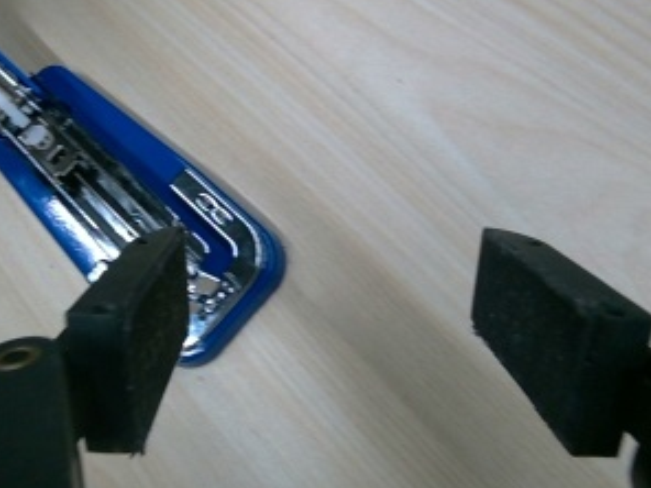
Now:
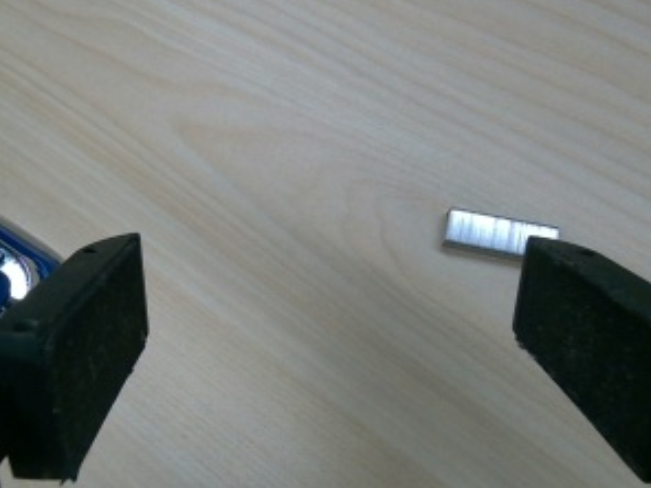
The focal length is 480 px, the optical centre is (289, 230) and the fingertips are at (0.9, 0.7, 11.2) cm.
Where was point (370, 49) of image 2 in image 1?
out of view
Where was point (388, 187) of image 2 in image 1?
out of view
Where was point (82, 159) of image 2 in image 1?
[312, 123]
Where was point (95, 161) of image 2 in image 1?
[327, 128]
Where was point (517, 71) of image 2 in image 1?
out of view
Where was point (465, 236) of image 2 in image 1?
out of view
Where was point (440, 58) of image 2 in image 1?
out of view
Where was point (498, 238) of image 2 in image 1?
out of view
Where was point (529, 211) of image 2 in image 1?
out of view
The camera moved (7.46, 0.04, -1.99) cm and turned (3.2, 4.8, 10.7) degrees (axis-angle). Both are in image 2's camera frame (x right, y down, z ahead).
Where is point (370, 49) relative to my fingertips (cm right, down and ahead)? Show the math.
Match in image 1: out of view, so can't triangulate
Depth ≈ 19.4 cm
Right of the camera = (x - centre x) × depth / focal length = (370 - 289) × 19.4 / 480 = 3.3 cm
Down from the camera = (y - centre y) × depth / focal length = (49 - 230) × 19.4 / 480 = -7.3 cm
From the fingertips = (right, down, depth) - fingertips = (3.3, -7.3, 19.4) - (0.9, 0.7, 11.2) = (2.4, -8.0, 8.2) cm
Would closing now pinch that exact spot? no
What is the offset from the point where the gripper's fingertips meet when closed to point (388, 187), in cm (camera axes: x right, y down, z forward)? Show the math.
Match in image 1: out of view, so can't triangulate
Depth ≈ 17.9 cm
Right of the camera = (x - centre x) × depth / focal length = (388 - 289) × 17.9 / 480 = 3.7 cm
Down from the camera = (y - centre y) × depth / focal length = (187 - 230) × 17.9 / 480 = -1.6 cm
From the fingertips = (right, down, depth) - fingertips = (3.7, -1.6, 17.9) - (0.9, 0.7, 11.2) = (2.8, -2.3, 6.7) cm
Would closing now pinch that exact spot? no
